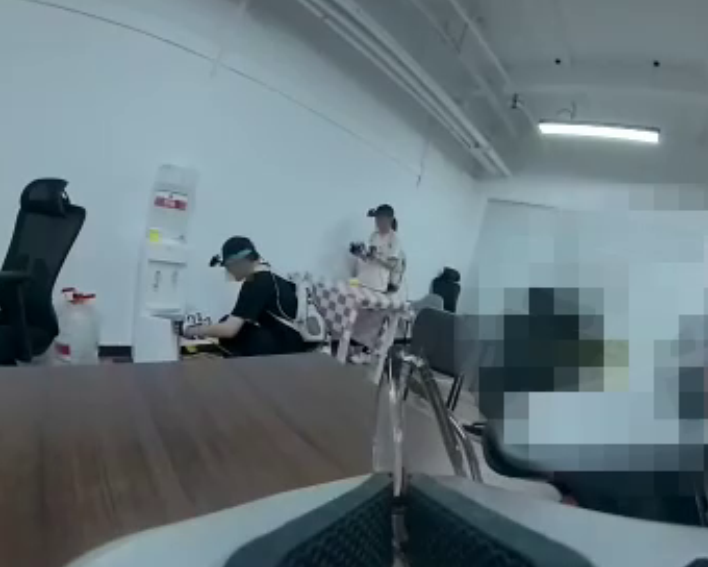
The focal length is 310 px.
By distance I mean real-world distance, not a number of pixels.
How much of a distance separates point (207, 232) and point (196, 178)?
0.372 meters

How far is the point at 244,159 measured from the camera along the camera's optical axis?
2.226 m

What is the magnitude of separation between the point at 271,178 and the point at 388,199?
1.333 meters

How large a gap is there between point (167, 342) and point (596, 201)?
15.236 feet

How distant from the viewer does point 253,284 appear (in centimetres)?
162.3

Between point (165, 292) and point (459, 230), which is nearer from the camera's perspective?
point (165, 292)

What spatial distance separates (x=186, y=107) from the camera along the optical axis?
1877mm

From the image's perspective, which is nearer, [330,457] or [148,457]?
[148,457]

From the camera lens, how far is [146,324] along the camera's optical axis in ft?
5.853

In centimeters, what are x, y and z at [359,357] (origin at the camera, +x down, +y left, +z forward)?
(71.6, -4.3, 299.4)

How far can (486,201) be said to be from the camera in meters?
4.307

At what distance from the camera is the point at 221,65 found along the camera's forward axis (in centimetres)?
195.5

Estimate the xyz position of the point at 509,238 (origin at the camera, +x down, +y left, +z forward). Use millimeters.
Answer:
(-655, -2108, 4005)

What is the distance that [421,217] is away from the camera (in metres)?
3.719

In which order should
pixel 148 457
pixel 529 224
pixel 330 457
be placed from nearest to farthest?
1. pixel 148 457
2. pixel 330 457
3. pixel 529 224

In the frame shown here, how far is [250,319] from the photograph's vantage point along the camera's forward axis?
159.5 cm

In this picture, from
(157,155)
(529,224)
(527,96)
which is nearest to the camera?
(157,155)

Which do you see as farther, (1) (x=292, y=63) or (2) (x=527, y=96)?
(2) (x=527, y=96)

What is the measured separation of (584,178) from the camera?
11.088 feet

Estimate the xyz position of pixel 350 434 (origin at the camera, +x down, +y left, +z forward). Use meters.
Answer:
(0.238, 0.009, 0.464)

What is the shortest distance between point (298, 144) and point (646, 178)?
3.970 metres

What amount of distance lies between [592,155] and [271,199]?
3922 mm

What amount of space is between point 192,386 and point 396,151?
10.696ft
